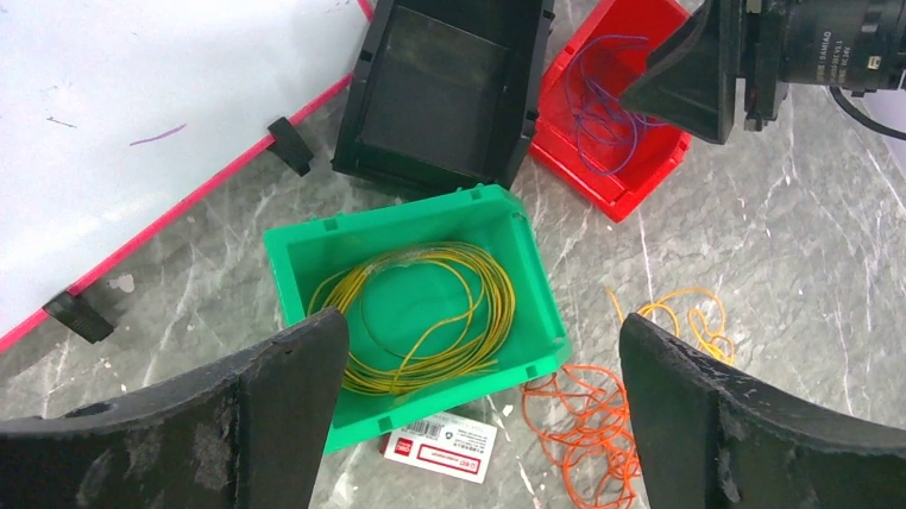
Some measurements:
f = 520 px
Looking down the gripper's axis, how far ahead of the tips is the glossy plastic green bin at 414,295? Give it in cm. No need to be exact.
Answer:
13
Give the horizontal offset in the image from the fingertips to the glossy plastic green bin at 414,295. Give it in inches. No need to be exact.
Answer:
2 left
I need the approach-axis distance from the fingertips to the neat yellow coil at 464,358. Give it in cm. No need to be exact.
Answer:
9
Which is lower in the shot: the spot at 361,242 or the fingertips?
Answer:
the fingertips
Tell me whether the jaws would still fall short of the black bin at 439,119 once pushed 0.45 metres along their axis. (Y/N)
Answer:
N
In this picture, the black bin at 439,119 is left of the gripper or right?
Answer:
left
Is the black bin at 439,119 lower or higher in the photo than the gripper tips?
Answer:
higher
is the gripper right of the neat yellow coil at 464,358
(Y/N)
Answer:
Y
